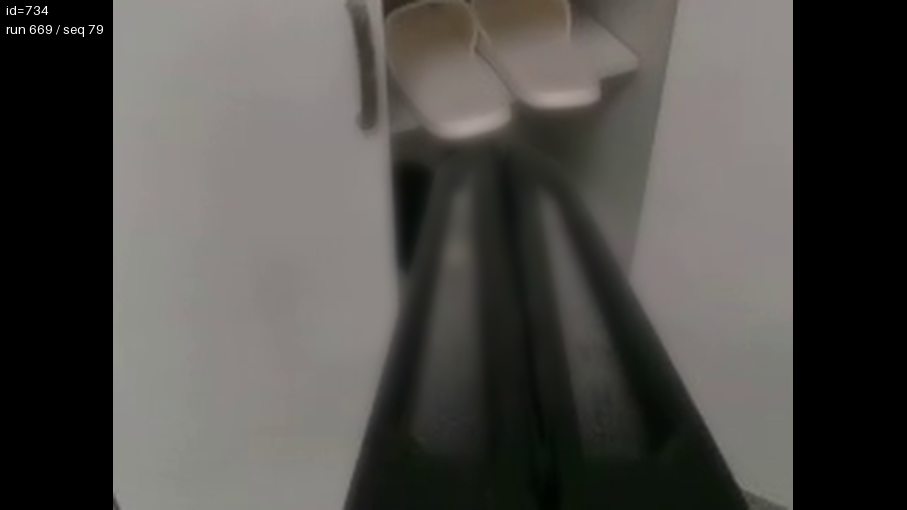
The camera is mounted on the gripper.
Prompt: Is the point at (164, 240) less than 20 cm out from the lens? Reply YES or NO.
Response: NO

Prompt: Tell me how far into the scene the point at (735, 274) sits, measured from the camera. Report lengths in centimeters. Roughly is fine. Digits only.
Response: 70

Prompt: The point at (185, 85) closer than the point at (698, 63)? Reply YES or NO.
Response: YES

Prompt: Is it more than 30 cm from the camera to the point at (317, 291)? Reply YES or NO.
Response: YES

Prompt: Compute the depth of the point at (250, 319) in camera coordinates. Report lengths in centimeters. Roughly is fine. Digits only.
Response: 57

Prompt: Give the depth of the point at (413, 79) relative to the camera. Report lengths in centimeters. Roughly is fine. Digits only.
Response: 63

